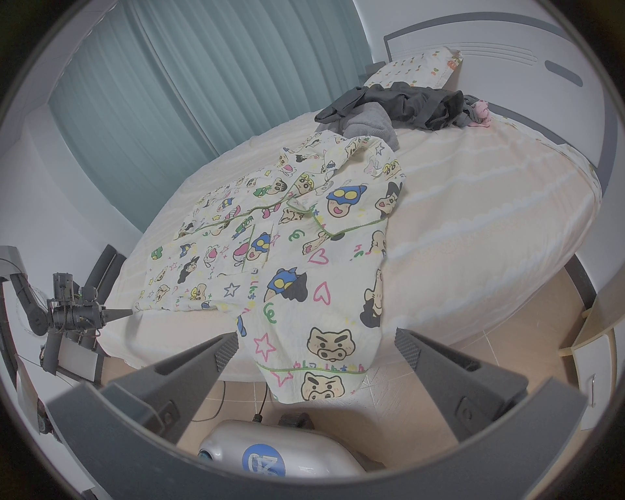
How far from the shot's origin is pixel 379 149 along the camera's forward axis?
265 mm

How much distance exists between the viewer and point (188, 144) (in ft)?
4.00

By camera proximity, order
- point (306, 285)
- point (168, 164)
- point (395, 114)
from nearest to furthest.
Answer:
point (306, 285), point (395, 114), point (168, 164)

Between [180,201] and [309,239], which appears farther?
[180,201]

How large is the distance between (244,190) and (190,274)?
25.0cm

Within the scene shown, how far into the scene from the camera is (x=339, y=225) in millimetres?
203

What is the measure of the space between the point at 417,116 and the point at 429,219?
13.59 inches

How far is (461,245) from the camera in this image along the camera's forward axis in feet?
0.47

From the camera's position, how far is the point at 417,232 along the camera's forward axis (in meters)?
0.17

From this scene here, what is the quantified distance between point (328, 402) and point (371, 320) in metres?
0.47

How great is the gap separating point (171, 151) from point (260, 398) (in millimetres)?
2071

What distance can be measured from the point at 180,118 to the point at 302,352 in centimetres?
196.8

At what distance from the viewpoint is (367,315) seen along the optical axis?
14.6 cm

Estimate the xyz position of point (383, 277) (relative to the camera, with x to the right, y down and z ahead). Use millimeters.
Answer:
(73, 27, 161)

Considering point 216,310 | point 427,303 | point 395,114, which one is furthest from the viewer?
point 395,114

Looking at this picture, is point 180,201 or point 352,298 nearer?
point 352,298

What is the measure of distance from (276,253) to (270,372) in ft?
0.47

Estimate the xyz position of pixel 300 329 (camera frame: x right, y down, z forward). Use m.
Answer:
(-0.011, 0.080, 0.161)

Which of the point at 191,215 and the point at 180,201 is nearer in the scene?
the point at 191,215

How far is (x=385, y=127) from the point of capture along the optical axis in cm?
27.2

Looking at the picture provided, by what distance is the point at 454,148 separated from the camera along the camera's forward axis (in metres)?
0.24

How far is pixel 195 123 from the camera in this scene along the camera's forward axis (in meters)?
1.11

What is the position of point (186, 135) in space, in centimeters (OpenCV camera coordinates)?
(-117.9, -108.4, 115.1)
